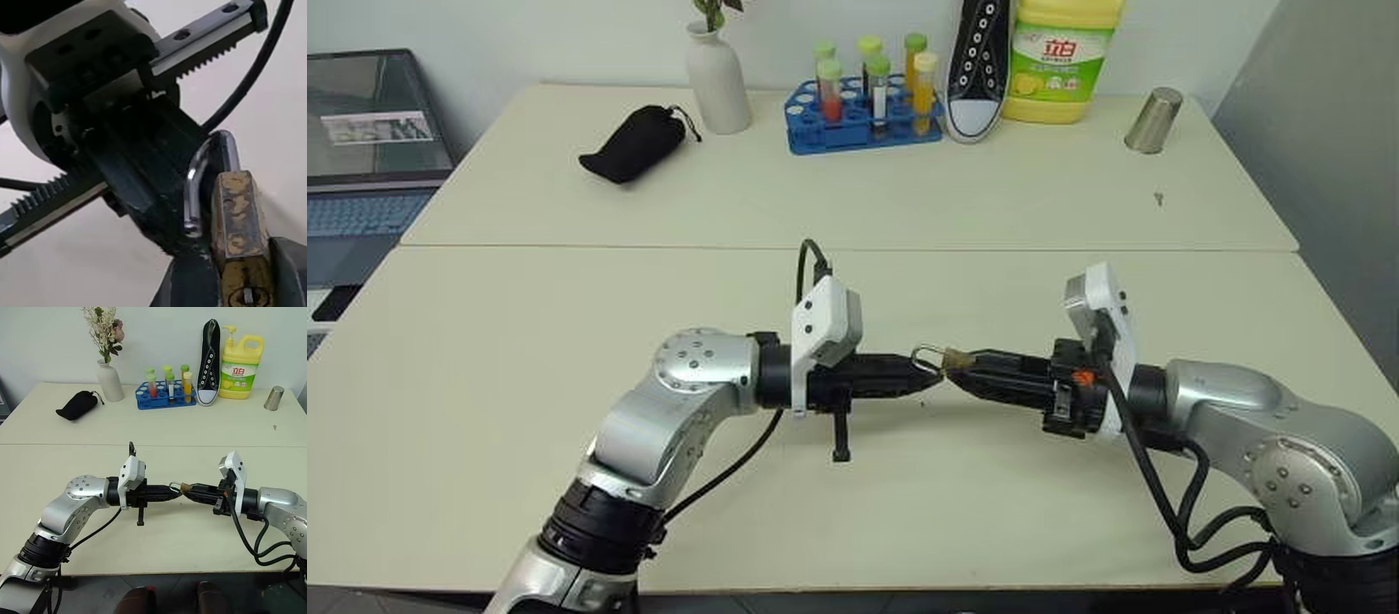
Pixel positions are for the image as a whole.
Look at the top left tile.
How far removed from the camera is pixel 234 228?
0.302 feet

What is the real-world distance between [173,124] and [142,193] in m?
0.031

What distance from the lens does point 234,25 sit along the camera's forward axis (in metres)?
0.170

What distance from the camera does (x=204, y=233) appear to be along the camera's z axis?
11.0 cm

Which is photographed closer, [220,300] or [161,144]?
[220,300]

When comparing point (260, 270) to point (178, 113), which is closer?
point (260, 270)

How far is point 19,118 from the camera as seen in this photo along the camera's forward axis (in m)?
0.161

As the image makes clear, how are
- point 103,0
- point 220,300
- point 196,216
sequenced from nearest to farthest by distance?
point 220,300 < point 196,216 < point 103,0

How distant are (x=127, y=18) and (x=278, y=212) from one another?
15.1 centimetres

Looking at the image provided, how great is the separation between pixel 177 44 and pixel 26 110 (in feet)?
0.177

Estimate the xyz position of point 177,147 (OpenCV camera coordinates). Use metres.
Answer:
(0.008, -0.002, 0.156)

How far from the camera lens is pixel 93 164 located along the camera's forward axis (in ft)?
0.536

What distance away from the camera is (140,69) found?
161mm

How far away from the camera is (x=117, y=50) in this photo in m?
0.157

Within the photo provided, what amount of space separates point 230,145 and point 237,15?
53 mm

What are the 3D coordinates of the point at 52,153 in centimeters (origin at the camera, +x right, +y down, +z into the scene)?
(-3.3, 0.0, 16.5)

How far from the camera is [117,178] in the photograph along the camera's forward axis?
0.492ft
